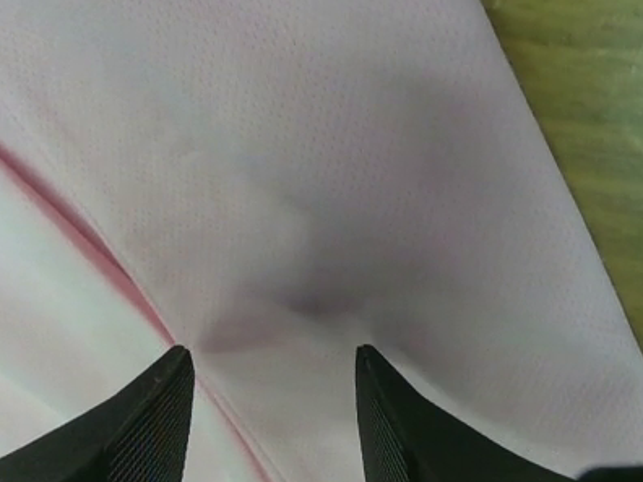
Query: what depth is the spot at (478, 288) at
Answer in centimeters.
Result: about 13.5 centimeters
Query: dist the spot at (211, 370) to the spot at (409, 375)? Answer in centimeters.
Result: about 5.4 centimeters
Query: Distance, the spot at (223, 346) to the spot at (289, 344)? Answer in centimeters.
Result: about 1.8 centimeters
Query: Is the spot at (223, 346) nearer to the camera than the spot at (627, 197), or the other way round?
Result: the spot at (627, 197)
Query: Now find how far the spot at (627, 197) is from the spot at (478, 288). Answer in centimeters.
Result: about 3.4 centimeters
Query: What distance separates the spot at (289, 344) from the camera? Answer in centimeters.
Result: about 16.0 centimeters
